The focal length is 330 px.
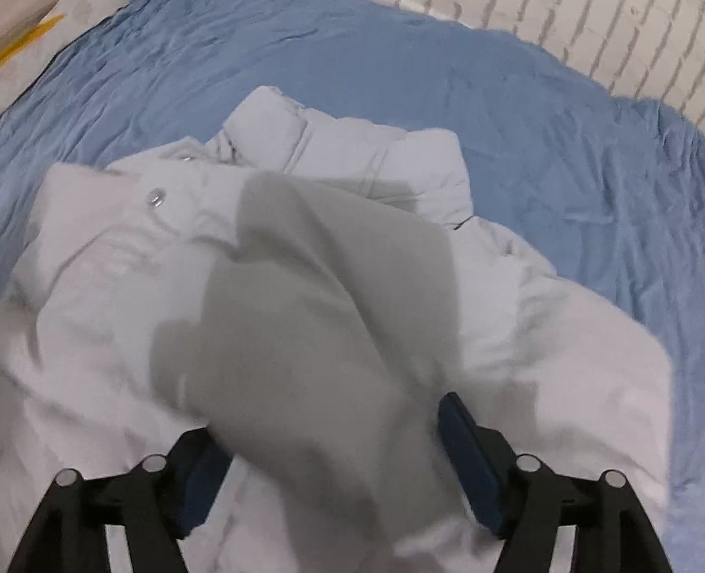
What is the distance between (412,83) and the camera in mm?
450

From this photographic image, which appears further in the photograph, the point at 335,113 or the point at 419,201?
the point at 335,113

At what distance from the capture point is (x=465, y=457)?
79 millimetres

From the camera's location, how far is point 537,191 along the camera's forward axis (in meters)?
0.353

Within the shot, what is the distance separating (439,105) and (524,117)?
0.160 meters

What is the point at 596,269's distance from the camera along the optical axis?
30.7 cm

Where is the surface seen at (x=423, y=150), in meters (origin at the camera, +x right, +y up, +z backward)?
(0.061, 0.117, -0.264)

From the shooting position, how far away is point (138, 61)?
50.2cm

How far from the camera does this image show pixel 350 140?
0.278 metres

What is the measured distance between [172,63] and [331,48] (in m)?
0.308

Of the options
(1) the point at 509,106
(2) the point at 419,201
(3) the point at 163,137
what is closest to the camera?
(2) the point at 419,201

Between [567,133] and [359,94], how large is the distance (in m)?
0.364

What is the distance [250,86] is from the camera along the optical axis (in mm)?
416

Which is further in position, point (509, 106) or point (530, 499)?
point (509, 106)

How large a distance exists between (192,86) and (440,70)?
0.416m

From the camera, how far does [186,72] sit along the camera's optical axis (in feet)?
1.476

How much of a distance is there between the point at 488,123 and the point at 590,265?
0.809ft

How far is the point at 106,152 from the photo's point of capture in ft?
1.117

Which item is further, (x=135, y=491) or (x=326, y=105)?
(x=326, y=105)

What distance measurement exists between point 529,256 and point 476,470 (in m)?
0.189

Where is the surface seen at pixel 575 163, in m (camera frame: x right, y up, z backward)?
(0.344, 0.198, -0.408)

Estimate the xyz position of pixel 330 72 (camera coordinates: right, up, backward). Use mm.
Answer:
(-31, 338, -448)

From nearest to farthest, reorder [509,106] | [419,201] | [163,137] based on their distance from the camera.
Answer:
[419,201], [163,137], [509,106]
